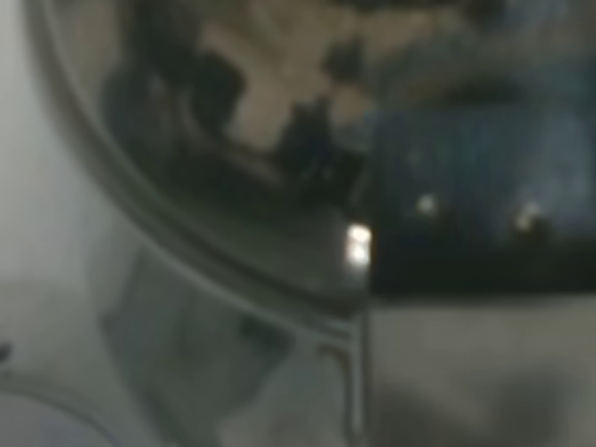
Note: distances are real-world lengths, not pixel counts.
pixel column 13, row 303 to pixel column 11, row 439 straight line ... 2 cm
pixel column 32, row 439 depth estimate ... 22 cm
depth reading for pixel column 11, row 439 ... 22 cm
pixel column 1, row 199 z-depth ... 21 cm
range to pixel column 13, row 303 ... 22 cm
